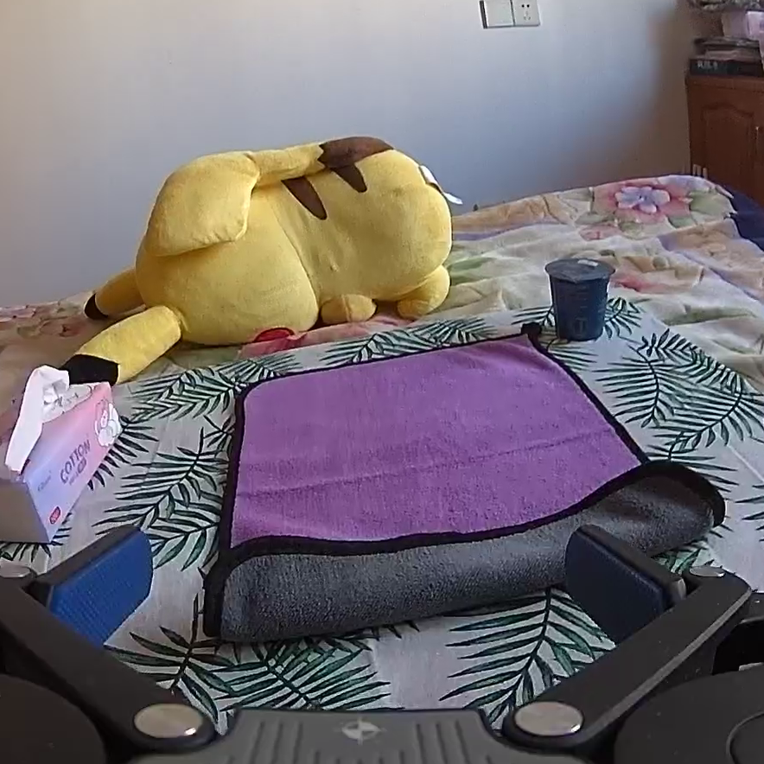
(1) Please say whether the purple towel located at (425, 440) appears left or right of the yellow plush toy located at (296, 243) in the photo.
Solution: Right
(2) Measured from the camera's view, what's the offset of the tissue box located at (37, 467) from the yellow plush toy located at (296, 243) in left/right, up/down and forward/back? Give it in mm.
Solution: Left by 149 mm; down by 219 mm; back by 323 mm
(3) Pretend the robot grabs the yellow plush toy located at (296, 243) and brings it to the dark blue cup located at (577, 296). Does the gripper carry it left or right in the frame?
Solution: Right
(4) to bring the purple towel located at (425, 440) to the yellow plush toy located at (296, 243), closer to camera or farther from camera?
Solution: Farther
